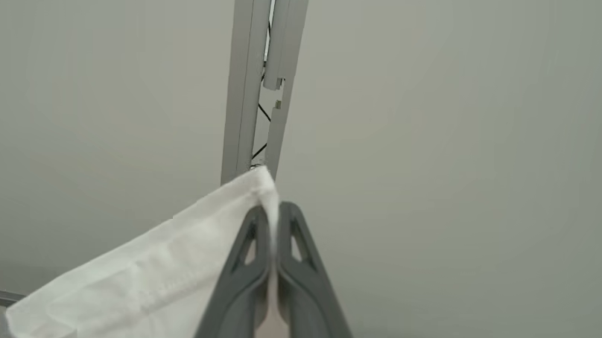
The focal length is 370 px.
If I'm looking through this camera, how far away is the spot at x=511, y=10, in meters? Use a full sentence.
The distance from the camera to the spot at x=511, y=10 is 0.356m.

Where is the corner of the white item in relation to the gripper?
The corner of the white item is held between the tips of the gripper's two fingers.

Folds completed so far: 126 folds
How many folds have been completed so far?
126 folds

Would the spot @ x=127, y=310 be farther from the viewpoint than the grey metal post @ x=252, y=34? Return a boolean.
false

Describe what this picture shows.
A two-fingered grey gripper holds a piece of white cloth in front of a plain pale grey background with grey metal framing and a dark cable.

how far away is the spot at x=135, y=70 from the camera in this shot
Give it in meters. Use a full sentence.
The estimated depth of the spot at x=135, y=70 from the camera is 0.391m.

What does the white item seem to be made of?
It seems to be made of soft fabric.

